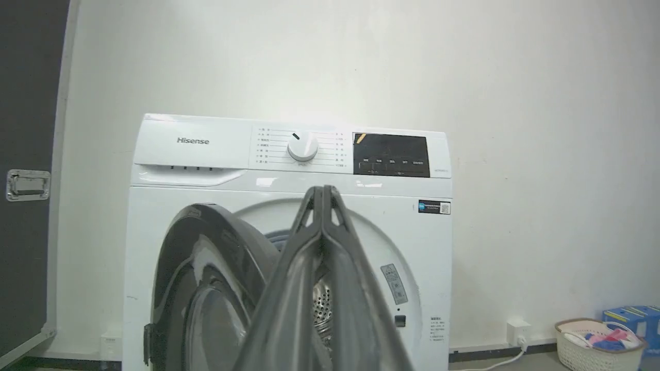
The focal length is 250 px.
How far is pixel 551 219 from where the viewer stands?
43.06 inches

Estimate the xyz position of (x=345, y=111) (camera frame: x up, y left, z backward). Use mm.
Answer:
(275, -76, -1013)

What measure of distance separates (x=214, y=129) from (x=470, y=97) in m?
1.044

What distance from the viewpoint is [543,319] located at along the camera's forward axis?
3.582 ft

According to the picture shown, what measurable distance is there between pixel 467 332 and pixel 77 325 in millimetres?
1574

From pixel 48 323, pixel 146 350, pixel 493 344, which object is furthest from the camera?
pixel 493 344

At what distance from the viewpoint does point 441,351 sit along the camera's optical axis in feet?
1.563

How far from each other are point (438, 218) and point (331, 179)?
22.0cm

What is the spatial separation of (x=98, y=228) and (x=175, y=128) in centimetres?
79.5

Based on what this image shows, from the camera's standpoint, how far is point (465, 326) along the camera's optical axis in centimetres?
105.7

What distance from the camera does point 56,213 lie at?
91.1 centimetres

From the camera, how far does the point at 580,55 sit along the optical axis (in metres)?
1.105

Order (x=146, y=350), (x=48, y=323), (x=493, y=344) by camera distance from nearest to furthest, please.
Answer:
(x=146, y=350) < (x=48, y=323) < (x=493, y=344)

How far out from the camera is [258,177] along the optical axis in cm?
46.7

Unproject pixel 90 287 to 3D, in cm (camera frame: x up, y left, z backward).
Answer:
(-41.3, 89.9, -92.5)

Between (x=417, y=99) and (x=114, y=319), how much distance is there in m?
1.475

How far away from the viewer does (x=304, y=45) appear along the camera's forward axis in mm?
1001

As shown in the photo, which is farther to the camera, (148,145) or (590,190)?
(590,190)

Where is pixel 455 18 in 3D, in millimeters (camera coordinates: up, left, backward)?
(694, -555, -1056)

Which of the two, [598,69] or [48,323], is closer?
[48,323]

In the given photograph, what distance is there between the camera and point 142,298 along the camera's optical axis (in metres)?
0.425

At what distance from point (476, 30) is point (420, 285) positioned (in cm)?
113.6
